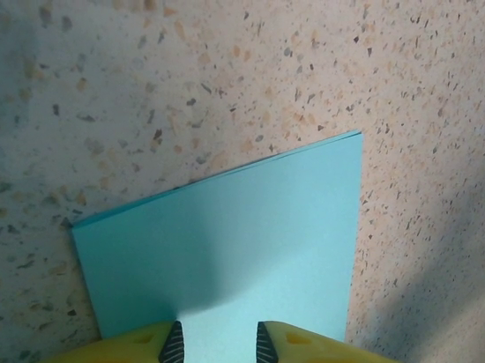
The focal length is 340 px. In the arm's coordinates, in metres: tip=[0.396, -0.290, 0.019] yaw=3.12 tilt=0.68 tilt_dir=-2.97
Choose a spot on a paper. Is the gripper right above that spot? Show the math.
Paper: at (234, 250)
Where the gripper would land: (201, 322)
Offset right in the image ≈ 0.012 m
Offset up in the image ≈ 0.019 m
Image right, in the arm's axes = (cos(yaw), sin(yaw)) = (cos(3.12), sin(3.12)) = (-1.000, 0.022)
Image up, in the arm's axes = (-sin(yaw), cos(yaw)) = (-0.022, -1.000)
Move = offset right × image right + offset up × image up = 0.012 × (-1.000, 0.022) + 0.019 × (-0.022, -1.000) = (-0.012, -0.019) m
New position = tip + move = (0.396, -0.290) + (-0.012, -0.019) = (0.384, -0.309) m
Distance to move = √((-0.012)² + (-0.019)²) = 0.022 m
Lined up (within 0.02 m)? 0.022 ≥ 0.02, so no
